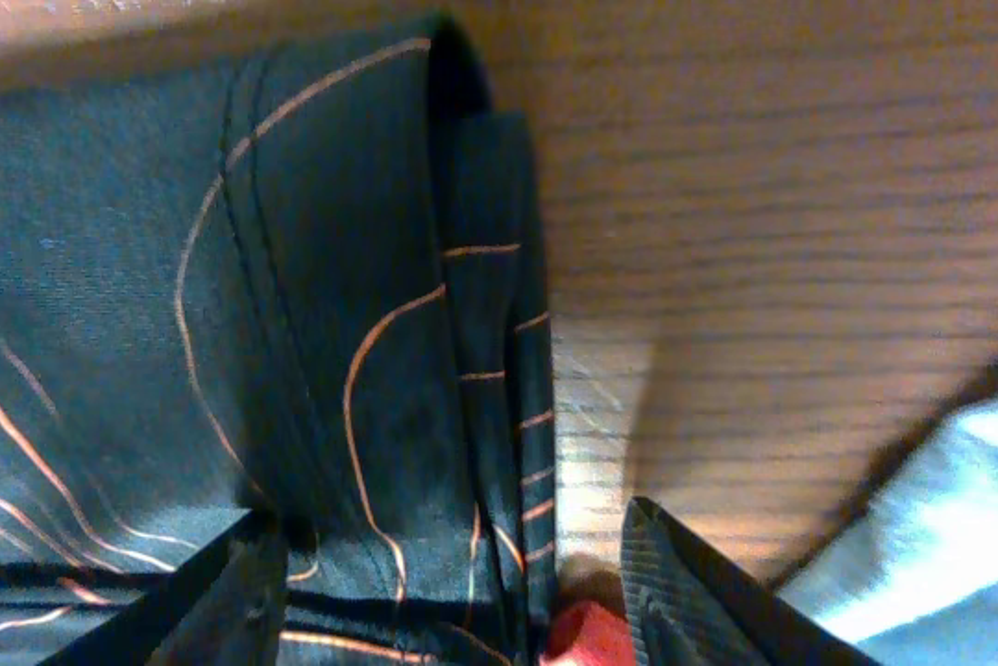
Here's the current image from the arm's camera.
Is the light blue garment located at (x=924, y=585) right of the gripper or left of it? Right.
